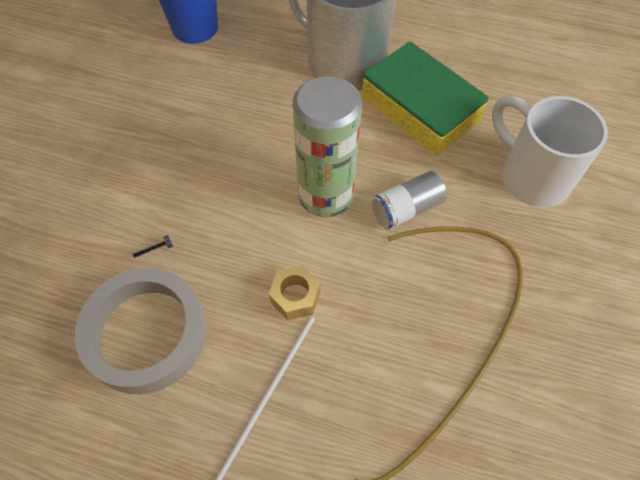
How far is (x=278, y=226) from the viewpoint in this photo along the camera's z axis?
20.73 inches

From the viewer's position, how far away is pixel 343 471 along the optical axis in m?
0.42

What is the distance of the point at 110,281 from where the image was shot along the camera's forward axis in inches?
18.64

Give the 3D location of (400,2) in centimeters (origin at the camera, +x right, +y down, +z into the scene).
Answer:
(9.6, -28.4, 67.6)

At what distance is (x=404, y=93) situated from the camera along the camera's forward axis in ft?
1.83

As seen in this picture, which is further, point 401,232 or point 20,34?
point 20,34

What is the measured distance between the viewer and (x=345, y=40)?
1.793 ft

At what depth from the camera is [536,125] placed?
52.7 centimetres

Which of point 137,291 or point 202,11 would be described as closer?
point 137,291

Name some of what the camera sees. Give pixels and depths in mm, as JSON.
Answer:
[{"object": "can", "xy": [326, 144], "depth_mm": 431}, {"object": "battery", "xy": [409, 199], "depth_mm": 503}]

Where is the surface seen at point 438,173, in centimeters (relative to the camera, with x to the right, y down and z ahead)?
(11.7, -6.5, 55.5)

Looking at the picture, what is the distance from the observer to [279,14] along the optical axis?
0.67 m

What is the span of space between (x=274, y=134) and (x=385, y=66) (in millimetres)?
133

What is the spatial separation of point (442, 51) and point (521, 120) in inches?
4.86

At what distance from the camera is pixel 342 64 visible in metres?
0.57

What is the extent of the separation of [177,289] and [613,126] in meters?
0.47

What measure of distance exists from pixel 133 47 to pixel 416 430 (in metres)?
0.51

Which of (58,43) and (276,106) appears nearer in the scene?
(276,106)
